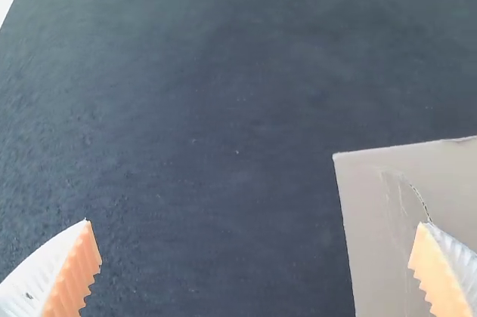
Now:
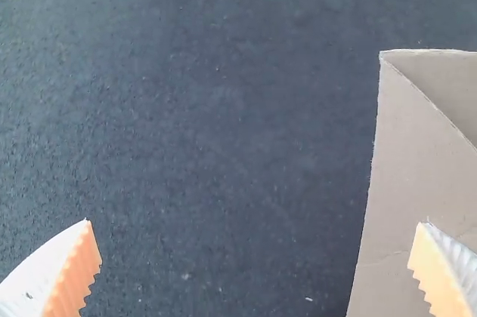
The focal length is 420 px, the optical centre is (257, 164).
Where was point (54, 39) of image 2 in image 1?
[76, 120]
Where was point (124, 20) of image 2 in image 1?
[144, 103]
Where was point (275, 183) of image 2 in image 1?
[295, 261]
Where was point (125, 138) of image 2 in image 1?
[152, 222]
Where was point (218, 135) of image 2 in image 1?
[240, 218]
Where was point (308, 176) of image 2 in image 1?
[325, 253]
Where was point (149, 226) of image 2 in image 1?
[178, 304]
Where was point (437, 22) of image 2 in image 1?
[445, 87]
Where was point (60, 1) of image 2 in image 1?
[78, 80]
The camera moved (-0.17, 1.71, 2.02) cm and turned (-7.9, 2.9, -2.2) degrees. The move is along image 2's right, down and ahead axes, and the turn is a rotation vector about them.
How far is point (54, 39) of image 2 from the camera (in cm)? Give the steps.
In image 1: (76, 120)
Lens distortion: too large to triangulate
Estimated depth ≈ 32.5 cm
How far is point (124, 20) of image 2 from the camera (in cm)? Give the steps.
In image 1: (144, 103)
Lens distortion: too large to triangulate
Estimated depth ≈ 33.4 cm
